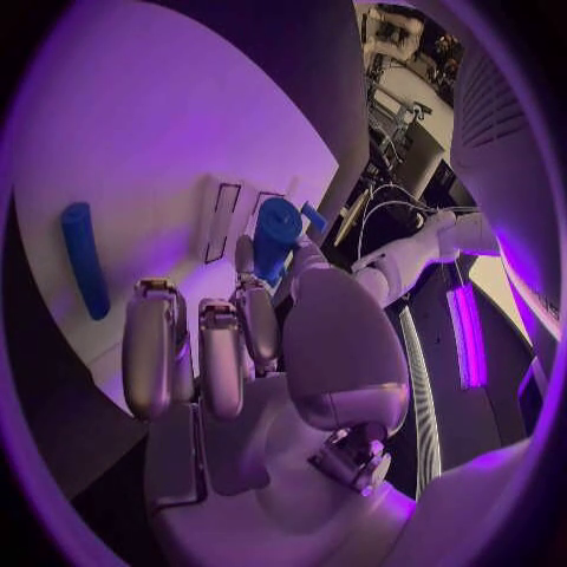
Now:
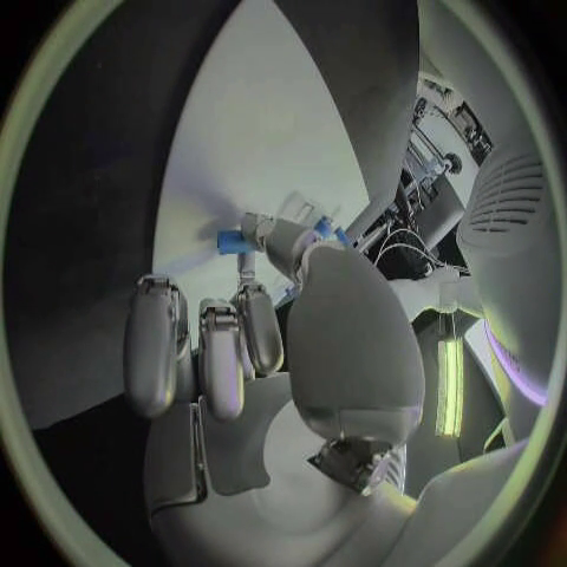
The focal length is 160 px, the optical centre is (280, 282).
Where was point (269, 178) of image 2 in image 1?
[151, 182]
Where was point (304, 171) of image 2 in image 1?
[206, 148]
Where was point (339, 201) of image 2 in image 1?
[293, 173]
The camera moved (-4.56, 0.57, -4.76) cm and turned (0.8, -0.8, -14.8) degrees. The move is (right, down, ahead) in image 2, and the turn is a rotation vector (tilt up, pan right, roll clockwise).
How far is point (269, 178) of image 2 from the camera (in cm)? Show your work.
Match in image 1: (151, 182)
Lens distortion: too large to triangulate
Estimated depth: about 10.9 cm
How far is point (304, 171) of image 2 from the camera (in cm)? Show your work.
Match in image 1: (206, 148)
Lens distortion: too large to triangulate
Estimated depth: about 12.5 cm
